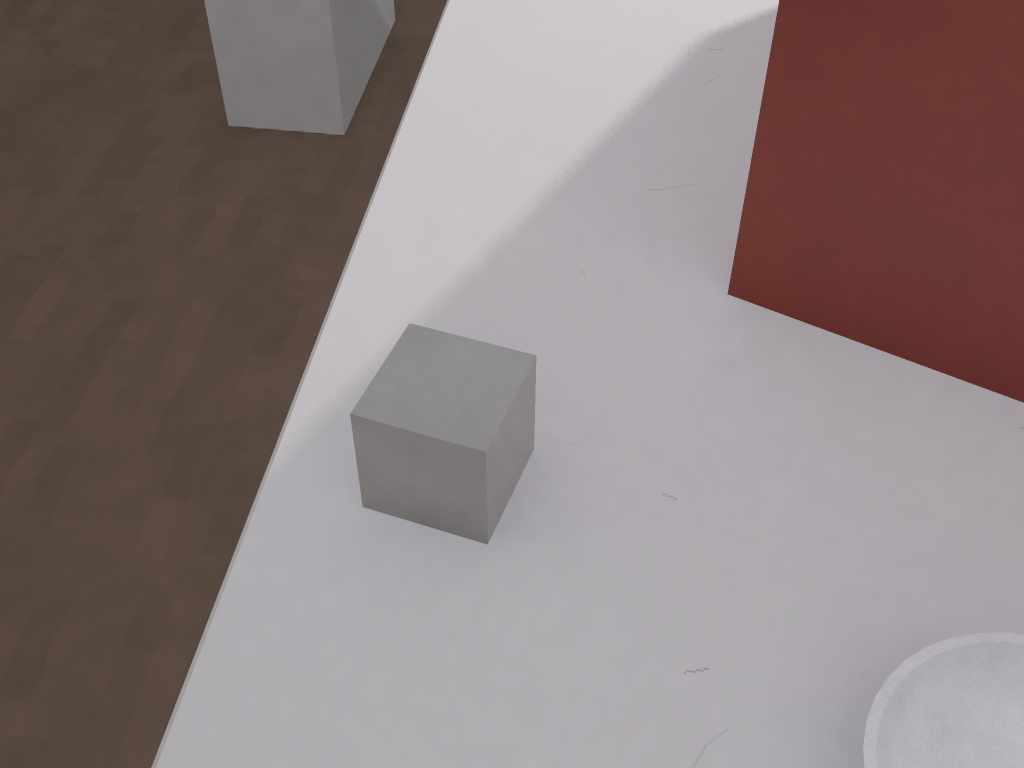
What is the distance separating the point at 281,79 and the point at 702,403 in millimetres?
1661

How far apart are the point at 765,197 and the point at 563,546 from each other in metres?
0.144

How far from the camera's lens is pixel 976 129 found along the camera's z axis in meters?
0.348

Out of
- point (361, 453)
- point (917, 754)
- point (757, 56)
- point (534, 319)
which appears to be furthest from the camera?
point (757, 56)

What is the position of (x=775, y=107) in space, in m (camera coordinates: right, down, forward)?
(0.086, -0.091, 0.379)

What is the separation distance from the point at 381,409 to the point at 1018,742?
0.637 feet

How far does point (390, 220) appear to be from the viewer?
0.471m

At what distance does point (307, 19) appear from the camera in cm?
183.1

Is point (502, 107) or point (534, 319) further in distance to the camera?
point (502, 107)

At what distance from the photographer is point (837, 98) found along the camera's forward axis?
36.6 cm

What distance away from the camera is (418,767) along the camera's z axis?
30.2 centimetres

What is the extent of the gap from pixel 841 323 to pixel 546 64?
0.220 metres

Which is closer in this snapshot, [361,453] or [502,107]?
[361,453]

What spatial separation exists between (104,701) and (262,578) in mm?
976

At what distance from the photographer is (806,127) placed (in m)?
0.378

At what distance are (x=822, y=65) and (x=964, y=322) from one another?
0.101 metres

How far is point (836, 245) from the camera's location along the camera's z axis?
400 mm

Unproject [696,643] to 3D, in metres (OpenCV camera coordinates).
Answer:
(0.052, 0.074, 0.330)

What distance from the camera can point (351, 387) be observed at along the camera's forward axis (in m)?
0.402

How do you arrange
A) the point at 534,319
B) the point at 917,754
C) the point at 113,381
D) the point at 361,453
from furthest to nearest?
the point at 113,381 > the point at 534,319 > the point at 361,453 > the point at 917,754

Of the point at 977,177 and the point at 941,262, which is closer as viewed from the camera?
the point at 977,177

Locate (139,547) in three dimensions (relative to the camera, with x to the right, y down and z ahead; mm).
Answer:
(-436, 191, 1355)

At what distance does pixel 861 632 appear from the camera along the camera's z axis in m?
0.332
